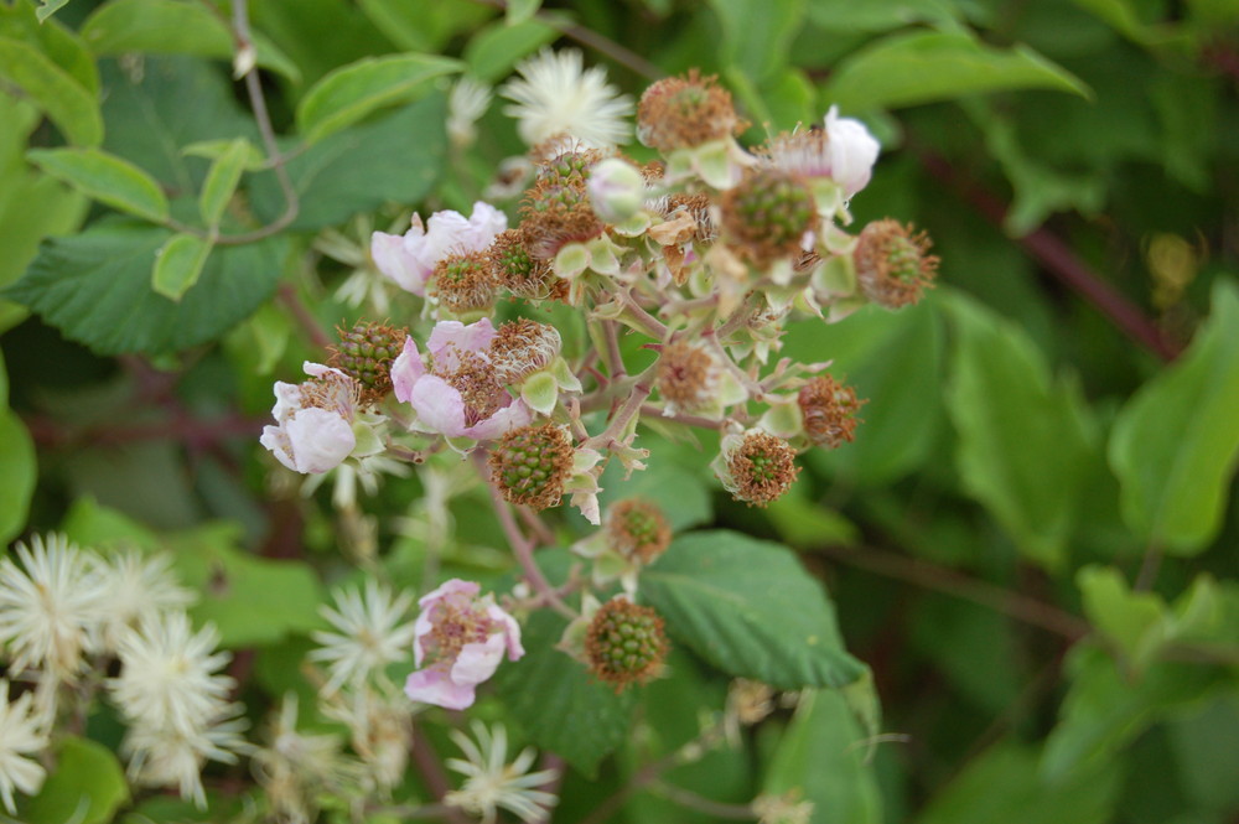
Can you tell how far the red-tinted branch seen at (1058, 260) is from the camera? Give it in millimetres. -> 346 mm.
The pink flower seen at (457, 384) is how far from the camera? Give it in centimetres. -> 19.5 cm.
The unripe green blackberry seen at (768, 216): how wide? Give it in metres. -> 0.010 m.
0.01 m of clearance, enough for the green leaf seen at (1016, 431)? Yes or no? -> No.
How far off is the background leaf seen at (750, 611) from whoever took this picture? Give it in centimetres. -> 22.4 cm.
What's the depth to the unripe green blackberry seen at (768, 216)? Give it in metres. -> 0.180 m.
